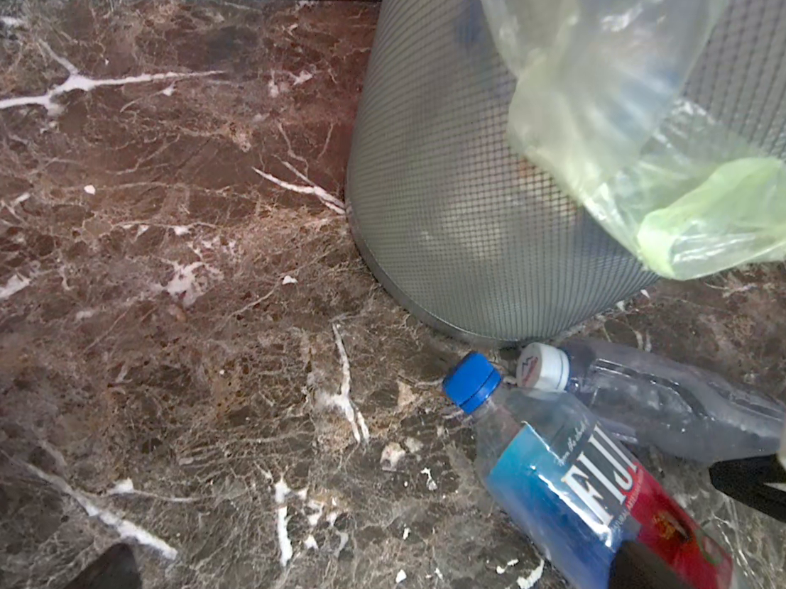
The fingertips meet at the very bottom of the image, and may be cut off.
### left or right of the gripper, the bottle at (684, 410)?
Right, judging by the image.

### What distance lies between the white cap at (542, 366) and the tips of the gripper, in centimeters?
Close to 22.0 centimeters.

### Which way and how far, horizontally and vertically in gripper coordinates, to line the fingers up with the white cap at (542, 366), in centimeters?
It's 10.6 centimeters to the right and 7.8 centimeters down.

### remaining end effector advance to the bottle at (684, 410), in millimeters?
About 166 millimeters, forward only.

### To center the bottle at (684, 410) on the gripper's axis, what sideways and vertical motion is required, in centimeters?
In the gripper frame, pointing the fingers straight at the bottle at (684, 410) calls for a shift of 19.4 centimeters to the right and 10.2 centimeters down.

